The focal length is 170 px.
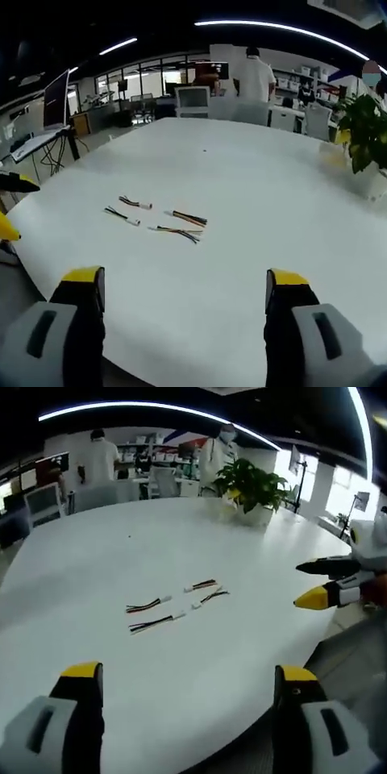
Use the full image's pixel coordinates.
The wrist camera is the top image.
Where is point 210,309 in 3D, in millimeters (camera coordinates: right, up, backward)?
(23, -143, -175)

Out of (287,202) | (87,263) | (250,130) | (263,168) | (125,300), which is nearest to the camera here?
(125,300)

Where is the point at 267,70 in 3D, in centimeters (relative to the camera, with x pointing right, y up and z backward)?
(120.0, 193.4, -198.2)

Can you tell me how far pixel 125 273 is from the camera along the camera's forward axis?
215 millimetres

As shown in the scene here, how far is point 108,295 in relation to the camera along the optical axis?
0.596ft

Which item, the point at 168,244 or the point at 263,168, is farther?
the point at 263,168

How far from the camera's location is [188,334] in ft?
0.483

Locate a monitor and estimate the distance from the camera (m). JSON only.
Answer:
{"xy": [56, 102], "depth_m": 0.468}

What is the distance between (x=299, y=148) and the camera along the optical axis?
26.07 inches

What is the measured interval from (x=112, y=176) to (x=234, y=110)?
103.6cm

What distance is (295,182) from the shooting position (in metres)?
0.414

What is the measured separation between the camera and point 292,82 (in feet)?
11.811

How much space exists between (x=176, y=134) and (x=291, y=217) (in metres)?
0.643

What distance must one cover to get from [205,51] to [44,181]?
5.882 m

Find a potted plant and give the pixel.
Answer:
(373,137)

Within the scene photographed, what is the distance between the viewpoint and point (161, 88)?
16.090 ft

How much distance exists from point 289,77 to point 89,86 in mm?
6889

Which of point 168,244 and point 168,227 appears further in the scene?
point 168,227

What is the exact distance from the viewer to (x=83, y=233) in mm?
272
